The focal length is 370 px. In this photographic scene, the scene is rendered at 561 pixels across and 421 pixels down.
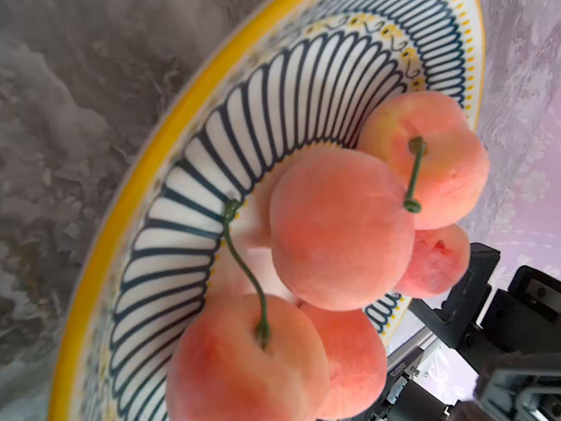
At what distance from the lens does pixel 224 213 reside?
11.1 cm

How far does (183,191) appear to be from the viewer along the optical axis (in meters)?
0.10

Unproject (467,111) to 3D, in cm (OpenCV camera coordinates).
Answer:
(8.5, -4.2, 17.2)

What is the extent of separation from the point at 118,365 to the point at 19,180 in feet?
0.17

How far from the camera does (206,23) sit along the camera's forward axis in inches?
3.74

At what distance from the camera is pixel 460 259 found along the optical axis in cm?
16.1

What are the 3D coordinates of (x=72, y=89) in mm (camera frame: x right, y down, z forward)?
(-44, -24, 78)

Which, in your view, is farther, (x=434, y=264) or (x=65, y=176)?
(x=434, y=264)

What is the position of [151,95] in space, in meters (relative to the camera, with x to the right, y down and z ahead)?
(-0.032, -0.027, 0.091)

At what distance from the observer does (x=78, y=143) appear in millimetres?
83

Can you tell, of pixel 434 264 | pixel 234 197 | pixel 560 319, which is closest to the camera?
pixel 234 197

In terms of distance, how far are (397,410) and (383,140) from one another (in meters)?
0.42

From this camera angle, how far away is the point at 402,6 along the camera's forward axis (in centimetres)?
11.8

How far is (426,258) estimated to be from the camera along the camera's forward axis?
6.11 inches

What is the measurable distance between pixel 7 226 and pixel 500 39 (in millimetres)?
322

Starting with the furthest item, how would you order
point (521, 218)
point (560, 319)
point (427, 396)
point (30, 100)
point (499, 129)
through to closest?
point (521, 218)
point (427, 396)
point (499, 129)
point (560, 319)
point (30, 100)

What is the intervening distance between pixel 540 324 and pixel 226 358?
19.3cm

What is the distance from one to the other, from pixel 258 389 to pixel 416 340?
0.49 metres

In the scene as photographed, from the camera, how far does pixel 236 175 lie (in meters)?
0.11

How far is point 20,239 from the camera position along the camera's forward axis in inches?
3.21

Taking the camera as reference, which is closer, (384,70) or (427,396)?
(384,70)

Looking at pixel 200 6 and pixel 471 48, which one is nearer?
pixel 200 6

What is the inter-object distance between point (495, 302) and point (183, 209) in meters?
0.22
